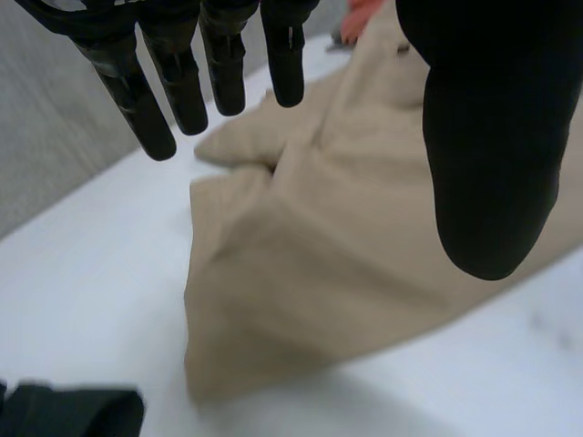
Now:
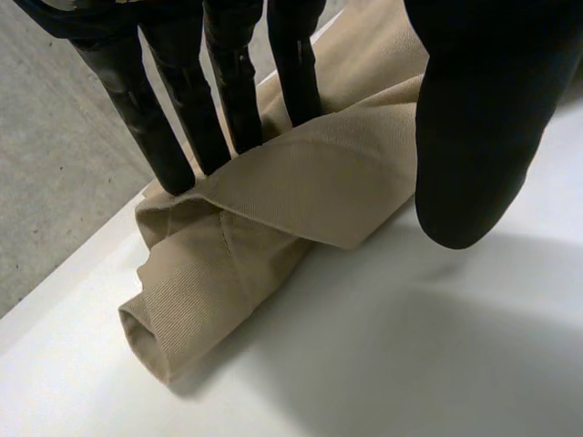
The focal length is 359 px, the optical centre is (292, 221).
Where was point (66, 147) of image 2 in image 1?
[26, 140]
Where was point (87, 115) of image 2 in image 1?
[48, 117]
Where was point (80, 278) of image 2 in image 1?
[38, 252]
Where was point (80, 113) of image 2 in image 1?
[42, 114]
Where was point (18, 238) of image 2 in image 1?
out of view
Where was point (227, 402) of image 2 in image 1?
[172, 320]
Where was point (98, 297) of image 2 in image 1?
[66, 267]
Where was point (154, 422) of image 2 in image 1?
[131, 330]
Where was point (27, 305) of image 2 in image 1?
out of view
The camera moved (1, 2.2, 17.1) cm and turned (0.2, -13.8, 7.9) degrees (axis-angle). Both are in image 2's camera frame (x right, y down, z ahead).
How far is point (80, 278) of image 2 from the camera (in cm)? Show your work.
In image 1: (38, 252)
Lens distortion: small
Without the rotation = (38, 252) rotated by (-0.2, 13.8, -7.9) degrees = (156, 274)
Parallax in x = 156 - 80 = 76 px
Pixels from centre = 156 - 292 = -136 px
Depth = (focal length · move right - pixels from centre · move ahead) / parallax = (359 · 1 - (-136) · 17.1) / 76 = (359 - (-2325.6)) / 76 = 2684.6 / 76 = 35.3 cm
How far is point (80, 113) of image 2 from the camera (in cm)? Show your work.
In image 1: (42, 114)
Lens distortion: small
Without the rotation = (42, 114) rotated by (-0.2, 13.8, -7.9) degrees = (144, 154)
Parallax in x = 144 - 80 = 64 px
Pixels from centre = 144 - 292 = -148 px
Depth = (focal length · move right - pixels from centre · move ahead) / parallax = (359 · 1 - (-148) · 17.1) / 64 = (359 - (-2530.8)) / 64 = 2889.8 / 64 = 45.2 cm
